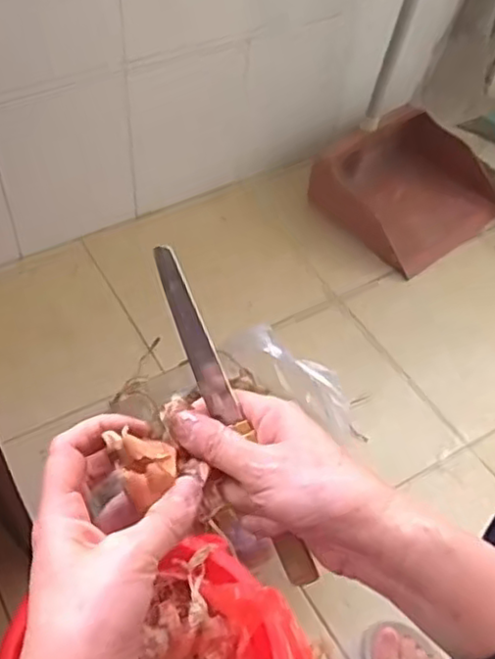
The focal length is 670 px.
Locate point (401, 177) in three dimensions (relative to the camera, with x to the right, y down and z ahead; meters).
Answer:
(0.273, -0.270, 1.218)

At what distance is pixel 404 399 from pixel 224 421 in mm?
646

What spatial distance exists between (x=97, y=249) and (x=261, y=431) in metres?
0.79

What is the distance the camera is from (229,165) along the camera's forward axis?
118.1 cm

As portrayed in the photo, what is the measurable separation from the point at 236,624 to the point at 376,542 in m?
0.29

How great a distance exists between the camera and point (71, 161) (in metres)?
0.97

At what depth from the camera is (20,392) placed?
89.9cm

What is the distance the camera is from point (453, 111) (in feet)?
4.35

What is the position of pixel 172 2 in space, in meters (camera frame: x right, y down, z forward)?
(-0.098, -0.424, 0.878)

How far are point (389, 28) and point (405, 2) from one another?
4.6 cm

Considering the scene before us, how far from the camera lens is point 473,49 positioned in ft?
4.11

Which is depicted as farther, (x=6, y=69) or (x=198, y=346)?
(x=6, y=69)

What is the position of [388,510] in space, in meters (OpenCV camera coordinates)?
(0.065, 0.083, 0.310)

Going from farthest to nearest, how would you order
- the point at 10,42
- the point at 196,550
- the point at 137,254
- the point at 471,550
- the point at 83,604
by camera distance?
the point at 137,254 > the point at 10,42 > the point at 196,550 > the point at 471,550 > the point at 83,604

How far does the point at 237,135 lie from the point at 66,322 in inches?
17.15

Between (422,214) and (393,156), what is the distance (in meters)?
0.12

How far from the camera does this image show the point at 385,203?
1.21m

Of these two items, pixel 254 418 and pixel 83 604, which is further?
pixel 254 418

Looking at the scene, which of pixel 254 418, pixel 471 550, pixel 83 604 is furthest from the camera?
pixel 254 418

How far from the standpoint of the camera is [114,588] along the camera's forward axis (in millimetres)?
274

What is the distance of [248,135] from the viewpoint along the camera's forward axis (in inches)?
44.94

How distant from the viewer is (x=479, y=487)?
2.880ft

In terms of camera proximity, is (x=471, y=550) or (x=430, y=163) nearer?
(x=471, y=550)
